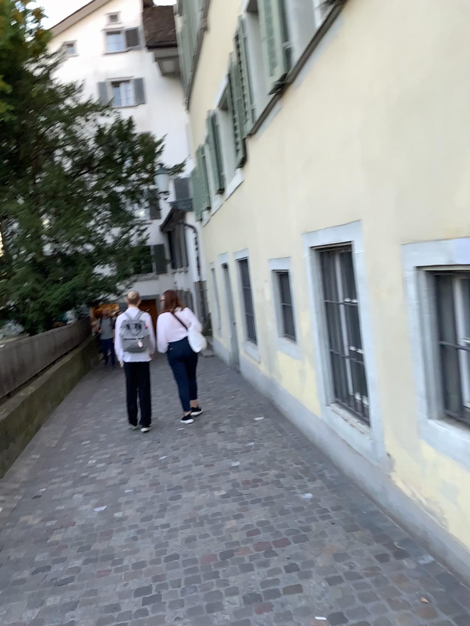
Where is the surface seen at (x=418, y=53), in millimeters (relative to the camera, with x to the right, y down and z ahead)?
(824, -1128, 2326)

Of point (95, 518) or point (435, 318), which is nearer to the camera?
point (435, 318)

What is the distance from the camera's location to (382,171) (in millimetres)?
2814

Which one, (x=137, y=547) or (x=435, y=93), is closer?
(x=435, y=93)

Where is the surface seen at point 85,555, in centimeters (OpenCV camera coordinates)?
(-94, 158, 331)

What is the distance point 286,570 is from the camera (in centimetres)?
280

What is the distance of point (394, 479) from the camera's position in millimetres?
3127

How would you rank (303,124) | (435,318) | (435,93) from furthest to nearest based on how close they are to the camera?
(303,124) → (435,318) → (435,93)

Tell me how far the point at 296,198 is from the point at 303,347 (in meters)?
1.38

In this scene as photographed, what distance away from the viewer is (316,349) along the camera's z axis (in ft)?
14.8

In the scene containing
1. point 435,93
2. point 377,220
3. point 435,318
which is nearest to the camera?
point 435,93

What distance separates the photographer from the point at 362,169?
121 inches

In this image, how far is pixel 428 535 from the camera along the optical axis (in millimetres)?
2746

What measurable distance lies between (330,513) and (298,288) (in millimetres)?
2106

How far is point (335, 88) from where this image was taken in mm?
3357

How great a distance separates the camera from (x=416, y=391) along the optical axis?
2.72 metres

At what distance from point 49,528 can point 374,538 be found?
92.3 inches

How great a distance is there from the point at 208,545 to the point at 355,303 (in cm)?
188

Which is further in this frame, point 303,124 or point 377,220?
point 303,124

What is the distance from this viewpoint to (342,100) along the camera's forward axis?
326 cm

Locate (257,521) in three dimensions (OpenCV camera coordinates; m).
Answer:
(0.15, 1.42, 3.44)

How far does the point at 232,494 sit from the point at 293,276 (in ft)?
6.82

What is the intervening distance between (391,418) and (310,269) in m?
1.71
